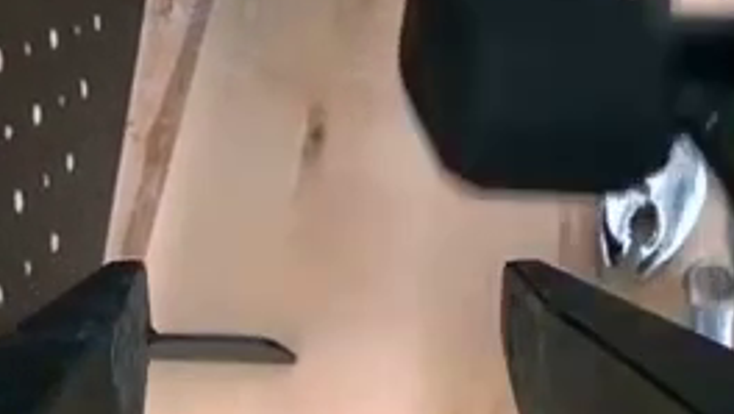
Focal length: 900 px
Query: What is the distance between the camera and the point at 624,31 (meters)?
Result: around 0.138 m
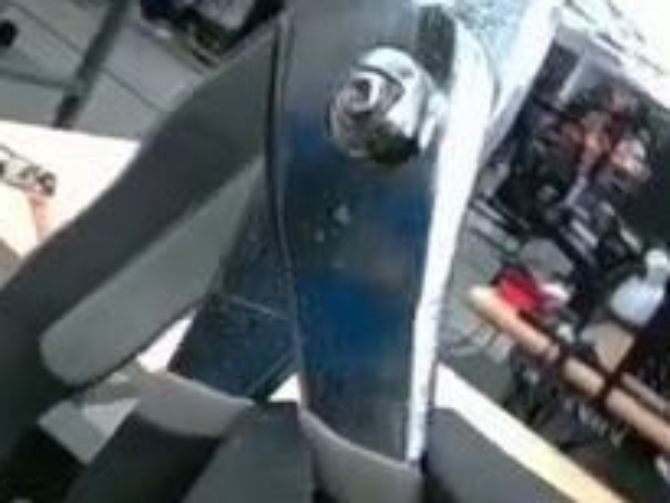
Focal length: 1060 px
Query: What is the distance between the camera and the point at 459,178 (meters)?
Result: around 0.087 m
